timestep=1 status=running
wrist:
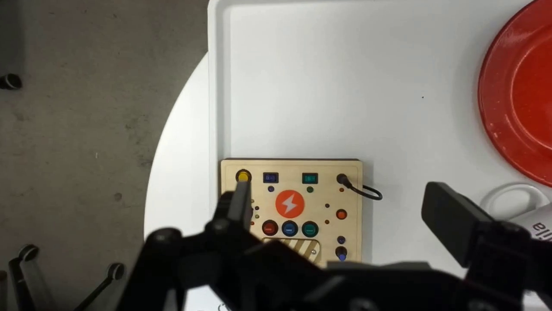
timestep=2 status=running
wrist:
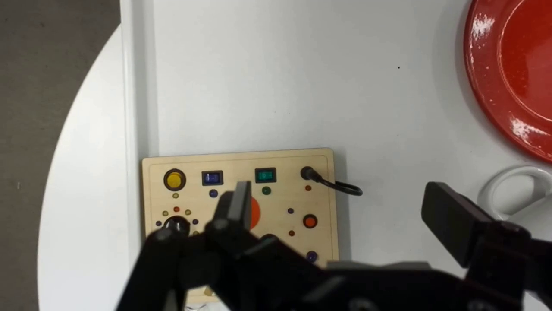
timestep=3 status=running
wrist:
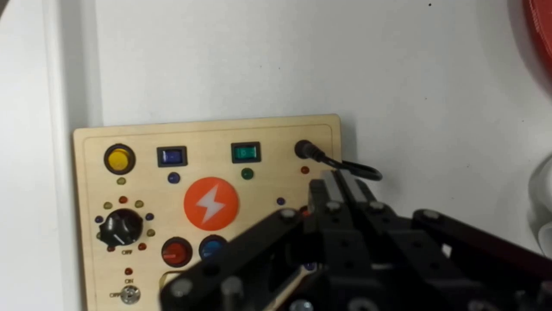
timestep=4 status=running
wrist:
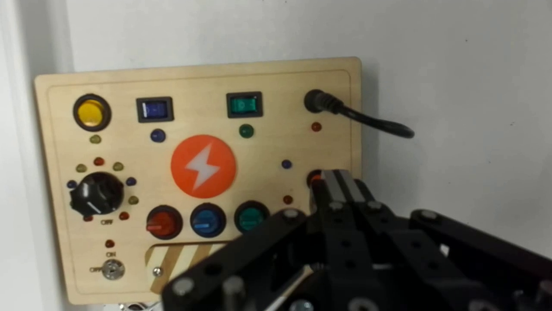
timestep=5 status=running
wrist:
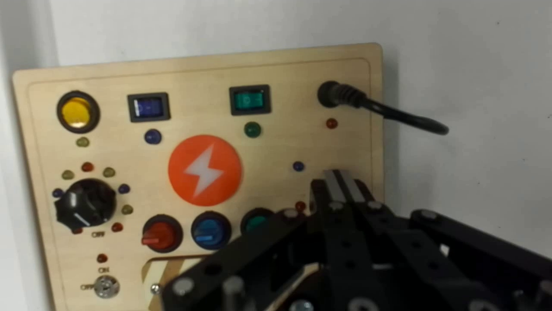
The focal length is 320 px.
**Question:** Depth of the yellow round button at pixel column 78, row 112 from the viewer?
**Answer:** ~0.18 meters

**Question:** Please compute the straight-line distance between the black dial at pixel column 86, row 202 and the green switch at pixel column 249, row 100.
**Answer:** ~0.11 meters

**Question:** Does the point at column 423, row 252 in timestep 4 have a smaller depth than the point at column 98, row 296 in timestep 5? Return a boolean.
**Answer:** true

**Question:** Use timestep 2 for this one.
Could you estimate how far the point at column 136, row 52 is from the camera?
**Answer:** ~0.35 meters

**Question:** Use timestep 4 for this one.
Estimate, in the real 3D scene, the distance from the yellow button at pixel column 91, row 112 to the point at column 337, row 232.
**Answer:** ~0.17 meters

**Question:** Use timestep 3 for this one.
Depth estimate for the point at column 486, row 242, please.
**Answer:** ~0.11 meters

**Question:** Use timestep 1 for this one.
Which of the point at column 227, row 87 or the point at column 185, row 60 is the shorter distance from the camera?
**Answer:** the point at column 227, row 87

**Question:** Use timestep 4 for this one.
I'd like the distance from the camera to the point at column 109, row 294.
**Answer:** ~0.22 meters

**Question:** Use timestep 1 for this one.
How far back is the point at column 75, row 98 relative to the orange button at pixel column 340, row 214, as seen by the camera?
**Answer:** ~0.96 meters

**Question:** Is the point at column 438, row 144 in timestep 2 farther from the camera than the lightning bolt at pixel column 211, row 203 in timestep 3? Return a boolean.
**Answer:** true

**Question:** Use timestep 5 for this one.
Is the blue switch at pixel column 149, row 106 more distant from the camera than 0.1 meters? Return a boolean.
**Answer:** true

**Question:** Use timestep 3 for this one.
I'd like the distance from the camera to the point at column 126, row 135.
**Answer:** ~0.24 meters

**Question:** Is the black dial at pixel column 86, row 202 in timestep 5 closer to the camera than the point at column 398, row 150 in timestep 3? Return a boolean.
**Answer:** true

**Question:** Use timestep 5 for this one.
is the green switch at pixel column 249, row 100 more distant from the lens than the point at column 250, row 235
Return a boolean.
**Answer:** true

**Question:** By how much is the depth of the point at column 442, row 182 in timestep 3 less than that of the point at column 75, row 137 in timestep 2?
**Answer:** 0.11 meters

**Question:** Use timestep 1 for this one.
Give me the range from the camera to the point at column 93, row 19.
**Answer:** ~1.35 meters

